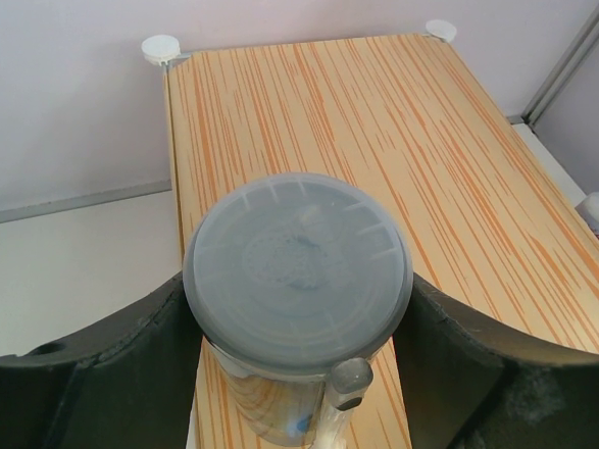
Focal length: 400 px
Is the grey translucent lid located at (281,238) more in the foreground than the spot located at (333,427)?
Yes.

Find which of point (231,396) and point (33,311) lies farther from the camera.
Point (33,311).

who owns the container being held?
can't tell from the photo

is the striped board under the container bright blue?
no, it's light tan with orange-brown stripes

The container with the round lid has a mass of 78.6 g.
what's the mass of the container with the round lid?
Its mass is 78.6 g.

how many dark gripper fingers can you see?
There are two dark gripper fingers in view.

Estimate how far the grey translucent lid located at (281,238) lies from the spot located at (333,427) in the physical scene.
0.071 m.

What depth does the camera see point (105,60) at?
0.493 m.

